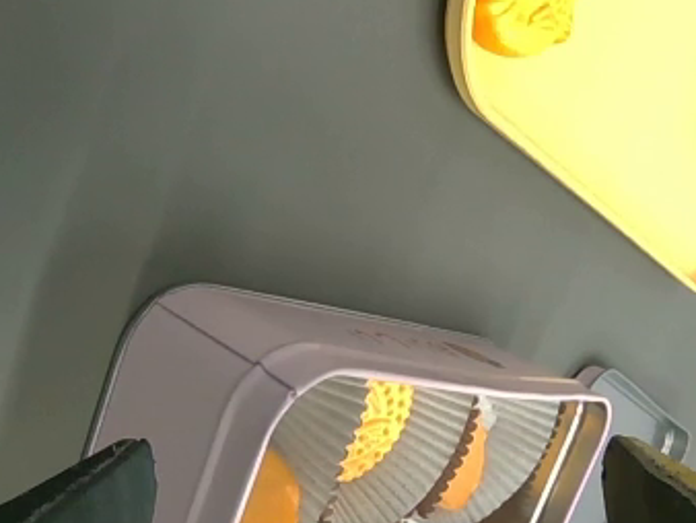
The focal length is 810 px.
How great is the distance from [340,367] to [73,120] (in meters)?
0.081

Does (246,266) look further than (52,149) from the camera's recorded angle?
Yes

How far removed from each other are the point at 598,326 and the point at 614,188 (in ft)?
0.250

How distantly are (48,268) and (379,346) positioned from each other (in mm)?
89

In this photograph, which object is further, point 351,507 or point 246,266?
point 351,507

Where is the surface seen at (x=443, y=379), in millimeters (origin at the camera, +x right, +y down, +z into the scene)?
(27, 33, 221)

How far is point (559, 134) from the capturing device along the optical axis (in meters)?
0.315

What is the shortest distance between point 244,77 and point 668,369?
0.375 m

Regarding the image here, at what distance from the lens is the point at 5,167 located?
176 millimetres

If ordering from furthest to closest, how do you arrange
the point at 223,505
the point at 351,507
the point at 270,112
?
the point at 351,507, the point at 270,112, the point at 223,505

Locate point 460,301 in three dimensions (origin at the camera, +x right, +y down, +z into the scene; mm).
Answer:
(43, 16, 308)

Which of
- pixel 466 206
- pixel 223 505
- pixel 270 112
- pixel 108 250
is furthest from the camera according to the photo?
pixel 466 206

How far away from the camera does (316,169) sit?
0.238 metres

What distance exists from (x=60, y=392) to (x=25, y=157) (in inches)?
2.35

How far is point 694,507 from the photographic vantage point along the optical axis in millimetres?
100

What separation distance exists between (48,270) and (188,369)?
0.039 m

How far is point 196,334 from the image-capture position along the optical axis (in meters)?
0.198

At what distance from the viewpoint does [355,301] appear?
267mm

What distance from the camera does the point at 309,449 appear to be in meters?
0.228

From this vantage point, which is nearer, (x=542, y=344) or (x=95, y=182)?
(x=95, y=182)

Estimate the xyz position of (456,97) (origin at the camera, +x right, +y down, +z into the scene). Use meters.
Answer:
(0.036, -0.053, 0.270)

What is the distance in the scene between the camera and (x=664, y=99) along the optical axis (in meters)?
0.365

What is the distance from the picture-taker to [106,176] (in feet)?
0.633
